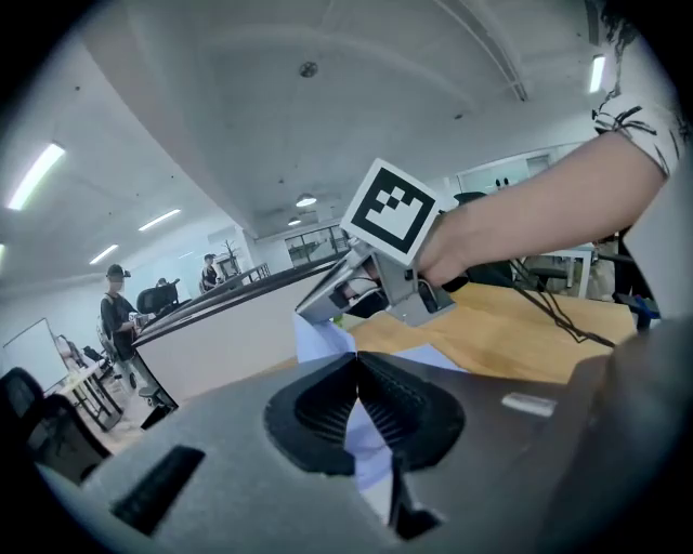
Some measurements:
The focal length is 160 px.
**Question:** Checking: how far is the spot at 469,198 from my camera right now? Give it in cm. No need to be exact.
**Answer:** 71 centimetres.

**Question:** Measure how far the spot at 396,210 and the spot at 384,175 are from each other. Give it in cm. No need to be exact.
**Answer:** 3 centimetres.

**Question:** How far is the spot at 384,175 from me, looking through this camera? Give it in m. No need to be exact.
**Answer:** 0.11 metres.

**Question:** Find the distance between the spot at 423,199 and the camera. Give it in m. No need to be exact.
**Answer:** 0.11 metres.

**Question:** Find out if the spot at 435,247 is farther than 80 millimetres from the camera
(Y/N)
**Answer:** Y.

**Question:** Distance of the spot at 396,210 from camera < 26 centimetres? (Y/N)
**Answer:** Y.

